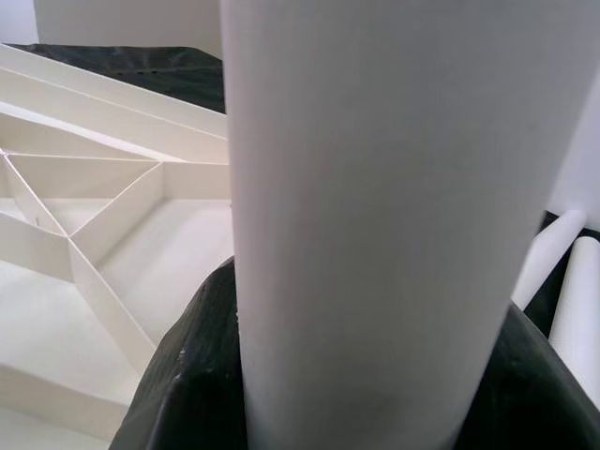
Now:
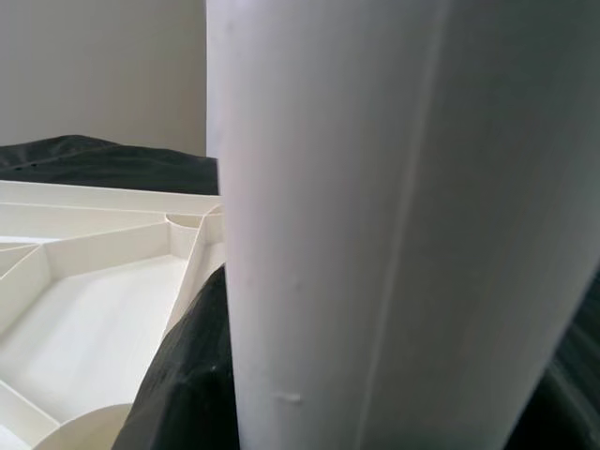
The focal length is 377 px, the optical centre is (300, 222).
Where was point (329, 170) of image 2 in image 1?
out of view
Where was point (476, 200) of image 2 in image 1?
out of view
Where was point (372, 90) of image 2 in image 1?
out of view
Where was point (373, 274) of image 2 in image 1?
out of view
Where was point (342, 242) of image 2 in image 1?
out of view
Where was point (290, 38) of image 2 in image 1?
out of view
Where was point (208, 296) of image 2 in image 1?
on the gripper
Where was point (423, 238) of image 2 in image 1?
out of view
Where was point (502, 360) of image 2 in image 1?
out of view
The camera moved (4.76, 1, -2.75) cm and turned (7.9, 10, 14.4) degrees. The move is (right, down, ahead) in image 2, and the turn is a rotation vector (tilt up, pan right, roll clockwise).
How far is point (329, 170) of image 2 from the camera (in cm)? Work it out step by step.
In image 1: out of view, so can't triangulate
Depth ≈ 4.5 cm
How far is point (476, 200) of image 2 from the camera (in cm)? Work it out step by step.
In image 1: out of view, so can't triangulate
Depth ≈ 4.5 cm
